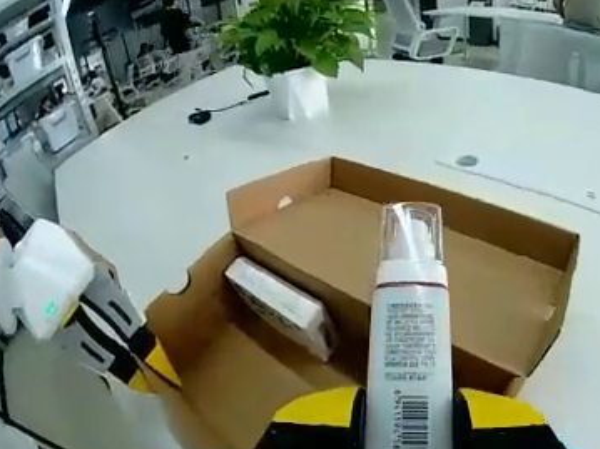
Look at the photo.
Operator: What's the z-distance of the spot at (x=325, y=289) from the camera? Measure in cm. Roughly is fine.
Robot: 28 cm.
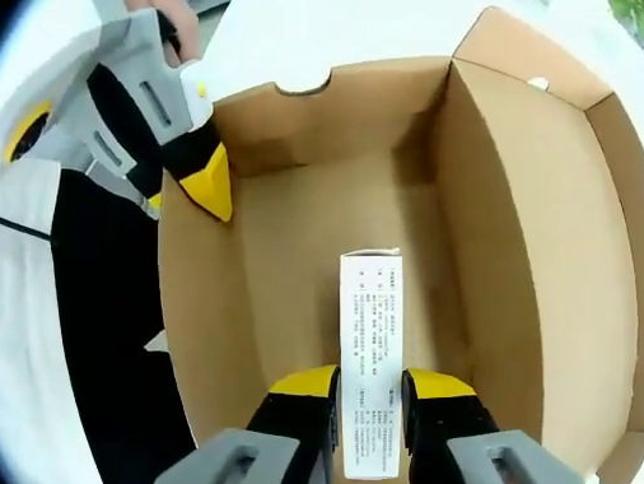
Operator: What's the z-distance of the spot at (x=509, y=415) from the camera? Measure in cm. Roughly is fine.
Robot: 9 cm.
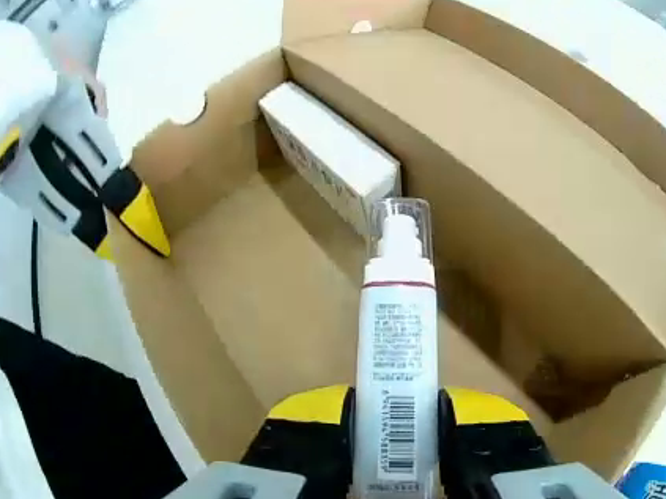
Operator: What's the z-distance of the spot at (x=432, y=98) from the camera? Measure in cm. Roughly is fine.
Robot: 16 cm.
